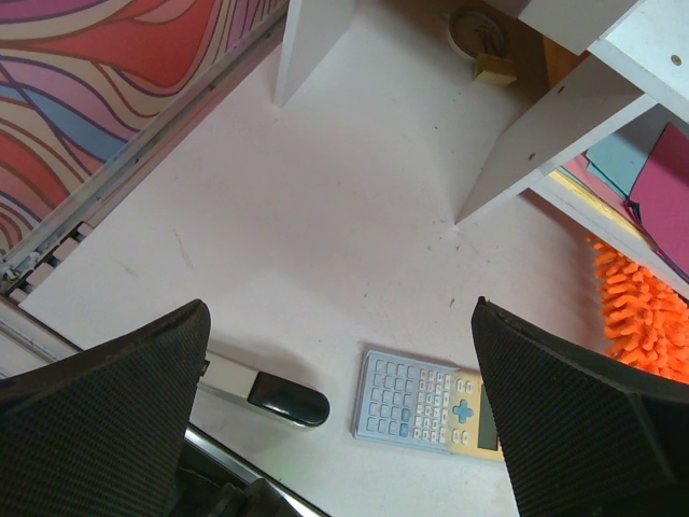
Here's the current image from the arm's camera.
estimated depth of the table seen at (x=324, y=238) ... 436mm.
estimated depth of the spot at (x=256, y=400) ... 329mm.
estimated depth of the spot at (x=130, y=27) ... 363mm.
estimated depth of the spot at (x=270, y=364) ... 387mm.
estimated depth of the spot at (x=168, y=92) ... 469mm.
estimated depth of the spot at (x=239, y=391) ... 329mm.
